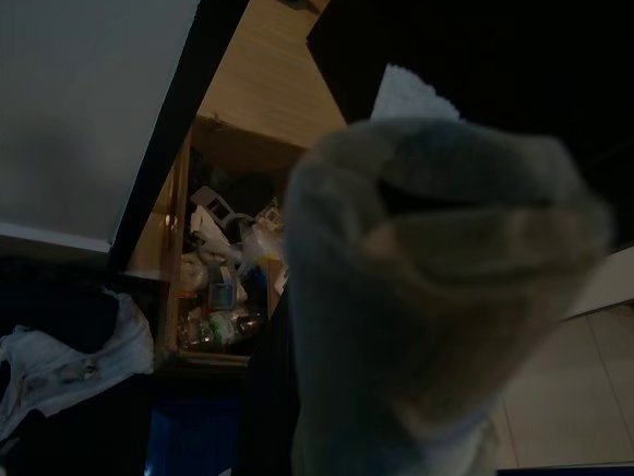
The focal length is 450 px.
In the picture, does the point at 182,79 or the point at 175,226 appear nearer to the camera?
the point at 182,79

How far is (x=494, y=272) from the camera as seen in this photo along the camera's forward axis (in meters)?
0.094

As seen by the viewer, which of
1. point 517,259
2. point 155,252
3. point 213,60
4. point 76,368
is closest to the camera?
point 517,259

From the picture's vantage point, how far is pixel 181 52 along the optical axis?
1.126 feet

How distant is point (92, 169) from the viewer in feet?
1.650

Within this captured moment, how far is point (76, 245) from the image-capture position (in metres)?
0.665

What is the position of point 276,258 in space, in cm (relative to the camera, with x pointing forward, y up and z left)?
(79.8, -3.6, 7.4)

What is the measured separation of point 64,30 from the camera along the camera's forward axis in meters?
0.329

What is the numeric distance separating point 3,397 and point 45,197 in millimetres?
287

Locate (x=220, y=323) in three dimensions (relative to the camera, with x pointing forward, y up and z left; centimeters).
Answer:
(69.6, -13.4, 15.2)

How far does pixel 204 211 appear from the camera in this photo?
0.770 metres

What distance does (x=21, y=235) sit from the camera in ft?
2.054

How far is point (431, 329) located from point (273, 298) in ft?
2.200

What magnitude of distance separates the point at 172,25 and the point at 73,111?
0.155 m

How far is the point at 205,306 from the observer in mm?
734

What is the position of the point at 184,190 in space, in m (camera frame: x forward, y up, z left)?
(0.707, 0.077, 0.213)

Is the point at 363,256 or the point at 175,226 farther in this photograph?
the point at 175,226

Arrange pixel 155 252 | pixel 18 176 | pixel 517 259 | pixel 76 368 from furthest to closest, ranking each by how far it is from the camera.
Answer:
pixel 155 252, pixel 76 368, pixel 18 176, pixel 517 259

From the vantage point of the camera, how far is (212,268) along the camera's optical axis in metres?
0.759

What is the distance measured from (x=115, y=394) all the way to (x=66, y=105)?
0.465m

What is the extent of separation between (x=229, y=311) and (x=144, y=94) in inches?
16.83

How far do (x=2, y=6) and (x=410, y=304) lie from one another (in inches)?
14.66

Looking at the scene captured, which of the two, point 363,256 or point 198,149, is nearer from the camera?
point 363,256
